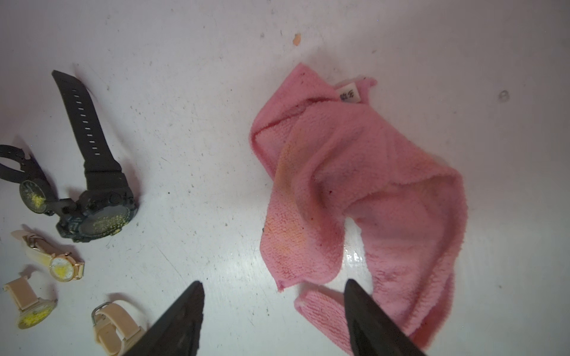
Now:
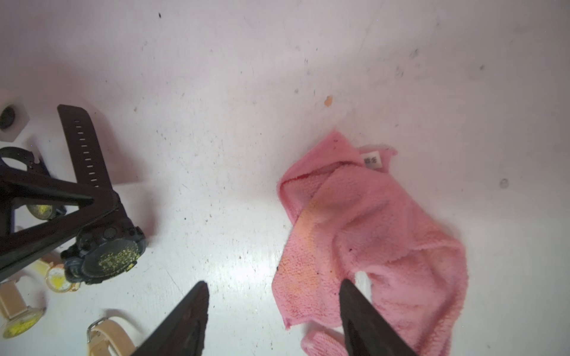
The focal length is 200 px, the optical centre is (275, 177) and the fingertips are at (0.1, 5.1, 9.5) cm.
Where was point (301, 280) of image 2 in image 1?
[288, 238]
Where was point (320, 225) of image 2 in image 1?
[297, 172]
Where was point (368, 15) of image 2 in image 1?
out of view
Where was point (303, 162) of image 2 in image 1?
[271, 105]
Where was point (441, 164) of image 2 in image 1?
[427, 86]
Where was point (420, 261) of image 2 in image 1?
[411, 197]
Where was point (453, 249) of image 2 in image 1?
[448, 179]
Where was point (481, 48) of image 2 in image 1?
out of view
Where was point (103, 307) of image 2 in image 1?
[106, 292]
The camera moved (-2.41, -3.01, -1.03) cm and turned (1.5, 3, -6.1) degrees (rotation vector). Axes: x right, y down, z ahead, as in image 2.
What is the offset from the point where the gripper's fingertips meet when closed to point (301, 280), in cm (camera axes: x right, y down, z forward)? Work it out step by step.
Same point in image 1: (288, 238)
Lens distortion: small, but non-square pixels can throw off triangulation
Estimated depth ≈ 15.8 cm
Right of the camera ≈ 2.1 cm
Down from the camera ≈ 7.6 cm
From the fingertips = (right, down, depth) - fingertips = (2.1, 7.6, 15.8) - (0.1, 5.1, 9.5) = (2.0, 2.5, 6.3) cm
Would closing now pinch that exact spot? no
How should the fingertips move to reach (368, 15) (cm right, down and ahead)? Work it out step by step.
Same point in image 1: out of view, so can't triangulate
Estimated depth ≈ 14.4 cm
Right of the camera ≈ 6.7 cm
Down from the camera ≈ -10.9 cm
From the fingertips = (right, down, depth) - fingertips = (6.7, -10.9, 14.4) - (0.1, 5.1, 9.5) = (6.6, -16.0, 4.9) cm
Would closing now pinch that exact spot? no
